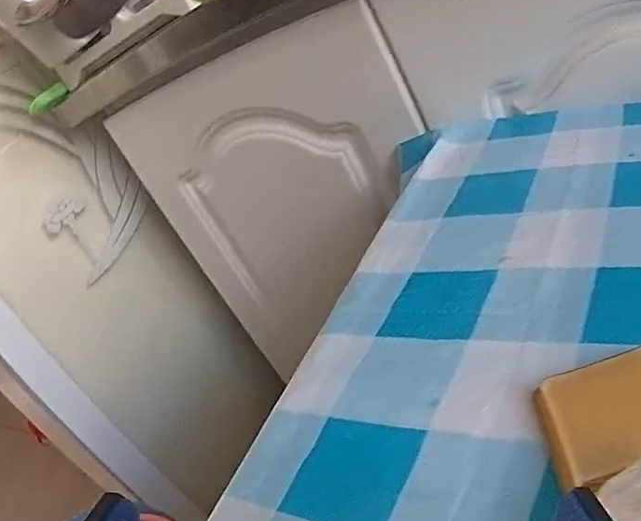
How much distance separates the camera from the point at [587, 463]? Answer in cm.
About 18.3 cm.
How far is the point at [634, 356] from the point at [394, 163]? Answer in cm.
roughly 37.8 cm
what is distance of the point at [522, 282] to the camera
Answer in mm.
That's 293 mm.
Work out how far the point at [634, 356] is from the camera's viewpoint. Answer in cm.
Somewhere near 21.0 cm.
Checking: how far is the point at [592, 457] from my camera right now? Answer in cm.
Roughly 18.3 cm from the viewpoint.
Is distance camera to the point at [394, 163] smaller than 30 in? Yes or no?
Yes
